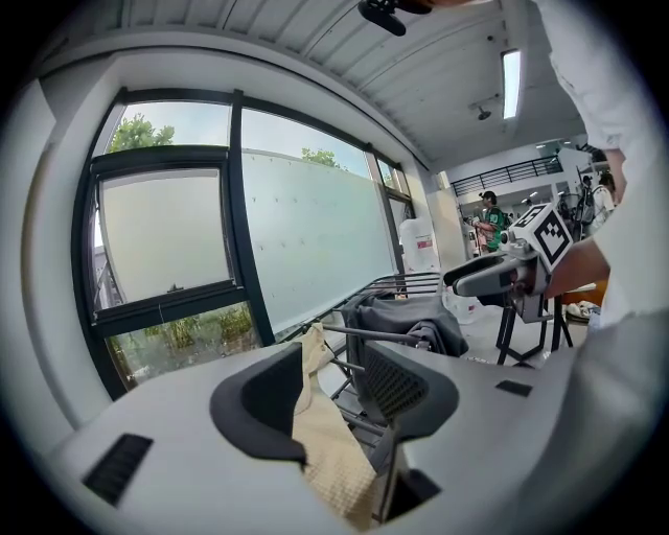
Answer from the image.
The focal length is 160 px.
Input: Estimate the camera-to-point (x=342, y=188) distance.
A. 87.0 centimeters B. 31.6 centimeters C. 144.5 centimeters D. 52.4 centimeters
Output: C
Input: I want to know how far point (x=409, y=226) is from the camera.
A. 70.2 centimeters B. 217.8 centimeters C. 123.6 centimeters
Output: C
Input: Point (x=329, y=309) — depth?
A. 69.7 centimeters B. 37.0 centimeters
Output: A
